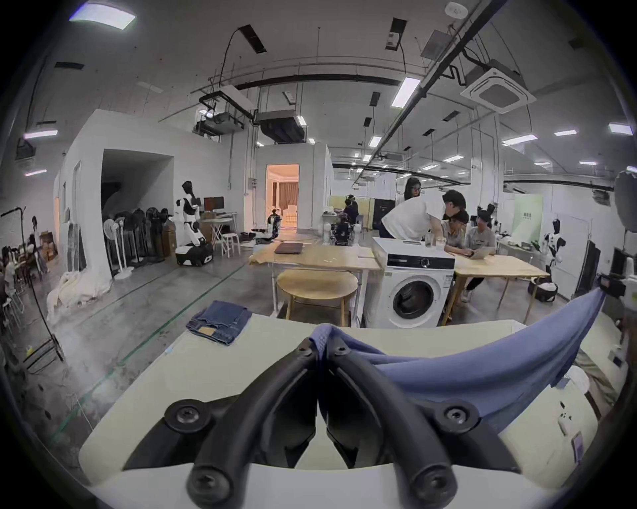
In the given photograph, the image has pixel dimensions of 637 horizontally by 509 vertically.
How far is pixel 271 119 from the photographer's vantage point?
153.77 inches

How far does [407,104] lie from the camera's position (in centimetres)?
301.7

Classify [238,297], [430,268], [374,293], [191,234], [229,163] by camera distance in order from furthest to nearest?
[229,163] → [191,234] → [238,297] → [374,293] → [430,268]

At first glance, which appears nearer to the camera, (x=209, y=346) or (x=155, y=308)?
(x=209, y=346)

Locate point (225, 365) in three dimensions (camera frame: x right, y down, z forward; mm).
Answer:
(-344, 408, 564)

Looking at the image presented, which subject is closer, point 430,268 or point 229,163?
point 430,268

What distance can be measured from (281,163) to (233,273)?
13.901ft

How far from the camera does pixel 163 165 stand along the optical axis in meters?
3.168

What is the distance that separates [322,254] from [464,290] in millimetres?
2146

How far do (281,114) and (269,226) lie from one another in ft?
10.064

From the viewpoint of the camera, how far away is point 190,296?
200.2 cm

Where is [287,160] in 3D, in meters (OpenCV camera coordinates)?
(-0.979, -3.007, 5.491)

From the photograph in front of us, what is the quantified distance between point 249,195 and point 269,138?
6.958ft

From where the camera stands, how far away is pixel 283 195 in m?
6.106

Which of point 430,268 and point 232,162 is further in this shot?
point 232,162

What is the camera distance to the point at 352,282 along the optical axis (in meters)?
1.719

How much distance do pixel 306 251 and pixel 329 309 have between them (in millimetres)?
762

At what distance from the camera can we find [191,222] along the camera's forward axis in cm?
285.1

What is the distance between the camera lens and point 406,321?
4.416ft

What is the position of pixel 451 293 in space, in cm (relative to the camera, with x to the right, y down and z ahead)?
(112.5, 32.5, 132.7)

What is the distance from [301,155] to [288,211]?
1.919 m

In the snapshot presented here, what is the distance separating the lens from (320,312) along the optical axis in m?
1.917

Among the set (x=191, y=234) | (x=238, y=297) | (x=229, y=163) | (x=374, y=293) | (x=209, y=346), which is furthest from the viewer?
(x=229, y=163)
